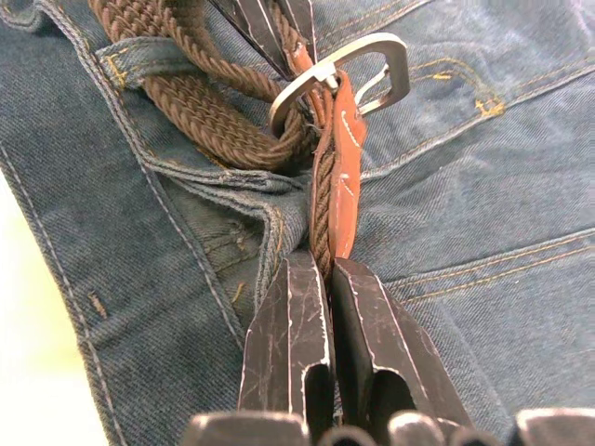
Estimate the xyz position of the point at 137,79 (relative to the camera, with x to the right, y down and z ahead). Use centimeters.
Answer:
(-5.7, -5.0, 12.8)

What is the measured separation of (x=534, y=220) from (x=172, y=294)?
16.0 centimetres

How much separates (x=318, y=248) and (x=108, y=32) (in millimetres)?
109

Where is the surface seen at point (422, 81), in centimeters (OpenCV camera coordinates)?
(6.3, -6.9, 18.1)

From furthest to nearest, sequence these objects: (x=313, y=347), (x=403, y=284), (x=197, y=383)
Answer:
(x=403, y=284) > (x=197, y=383) > (x=313, y=347)

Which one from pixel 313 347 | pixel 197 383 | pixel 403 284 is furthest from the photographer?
pixel 403 284

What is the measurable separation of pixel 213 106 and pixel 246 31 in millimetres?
28

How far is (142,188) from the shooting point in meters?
0.12

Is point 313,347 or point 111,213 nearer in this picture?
point 313,347

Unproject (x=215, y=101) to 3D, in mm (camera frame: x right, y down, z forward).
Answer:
(-30, -44, 135)

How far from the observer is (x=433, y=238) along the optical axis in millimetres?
143

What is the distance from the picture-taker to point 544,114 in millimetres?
195

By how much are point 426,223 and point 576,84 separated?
14.7 cm

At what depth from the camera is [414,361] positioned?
61 millimetres

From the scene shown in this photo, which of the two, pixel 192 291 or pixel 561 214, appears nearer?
pixel 192 291

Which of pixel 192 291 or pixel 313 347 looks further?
pixel 192 291

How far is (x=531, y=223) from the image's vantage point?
16.6 cm

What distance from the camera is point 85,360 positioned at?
3.67 inches

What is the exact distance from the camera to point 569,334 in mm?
151

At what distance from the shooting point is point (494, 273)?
14.8 centimetres

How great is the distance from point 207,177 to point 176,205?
16 mm

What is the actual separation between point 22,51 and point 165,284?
0.10 meters

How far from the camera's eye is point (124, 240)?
0.368 feet
